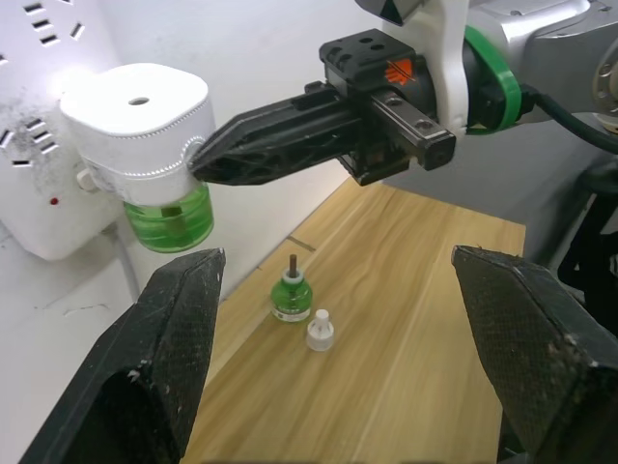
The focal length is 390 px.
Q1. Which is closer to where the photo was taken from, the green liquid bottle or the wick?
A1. The green liquid bottle

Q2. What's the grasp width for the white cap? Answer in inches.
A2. 1.0 inches

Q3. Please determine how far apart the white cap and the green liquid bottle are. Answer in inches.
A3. 9.2 inches

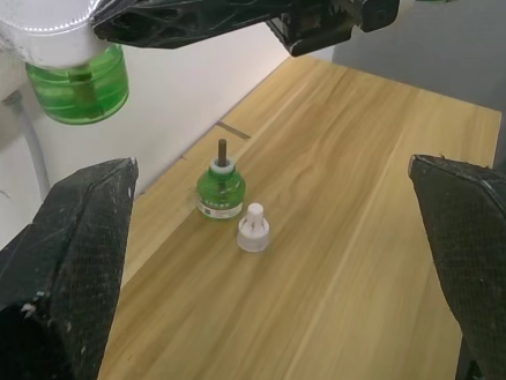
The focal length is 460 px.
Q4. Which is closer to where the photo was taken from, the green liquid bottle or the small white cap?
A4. The green liquid bottle

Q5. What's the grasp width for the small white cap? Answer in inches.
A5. 1.0 inches

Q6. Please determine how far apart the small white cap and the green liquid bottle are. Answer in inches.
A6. 8.8 inches

